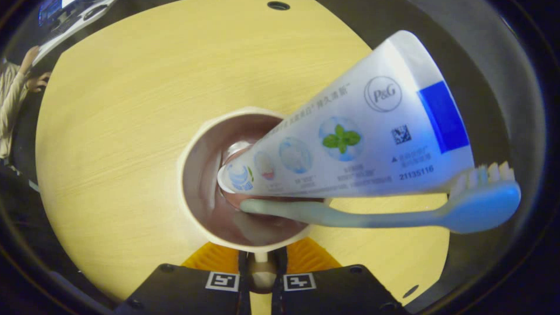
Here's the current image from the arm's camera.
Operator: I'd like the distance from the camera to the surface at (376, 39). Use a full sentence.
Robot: The range from the camera to the surface at (376, 39) is 27.6 centimetres.
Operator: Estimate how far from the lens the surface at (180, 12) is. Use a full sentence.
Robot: The camera's distance to the surface at (180, 12) comes out to 22.8 centimetres.
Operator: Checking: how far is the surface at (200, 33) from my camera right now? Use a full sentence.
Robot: Judging by eye, the surface at (200, 33) is 22.7 centimetres from the camera.
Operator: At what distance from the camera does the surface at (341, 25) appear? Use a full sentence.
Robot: From the viewpoint of this photo, the surface at (341, 25) is 29.8 centimetres away.
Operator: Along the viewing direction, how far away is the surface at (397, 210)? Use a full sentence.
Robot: The distance from the camera to the surface at (397, 210) is 23.7 centimetres.
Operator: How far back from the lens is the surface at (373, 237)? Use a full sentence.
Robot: Seen from the camera, the surface at (373, 237) lies at a depth of 21.9 centimetres.
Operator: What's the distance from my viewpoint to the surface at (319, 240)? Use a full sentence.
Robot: From where the picture was taken, the surface at (319, 240) is about 20.5 centimetres away.
